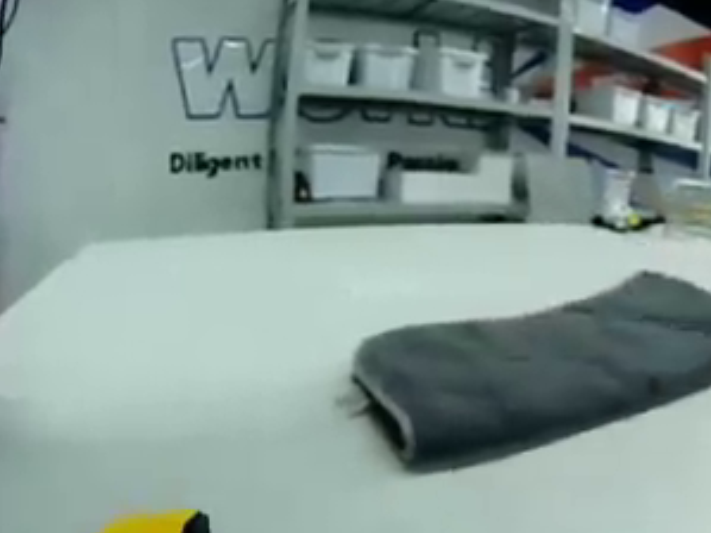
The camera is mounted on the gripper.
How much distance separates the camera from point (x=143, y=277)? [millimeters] about 754 millimeters
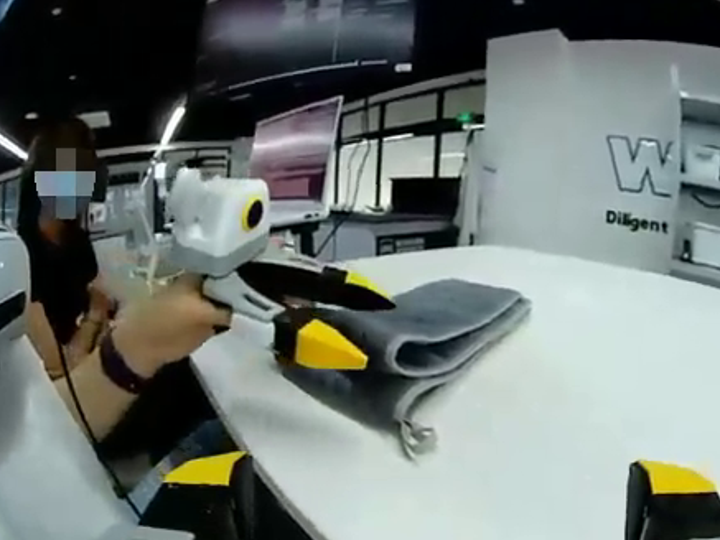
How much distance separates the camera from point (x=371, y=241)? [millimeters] about 2544 millimeters
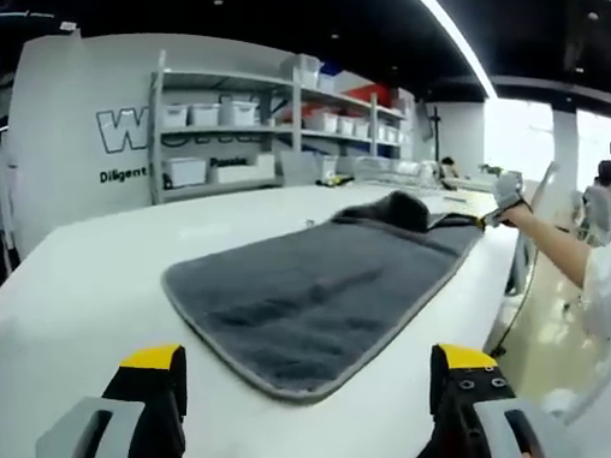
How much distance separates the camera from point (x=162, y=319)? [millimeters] about 243 millimeters
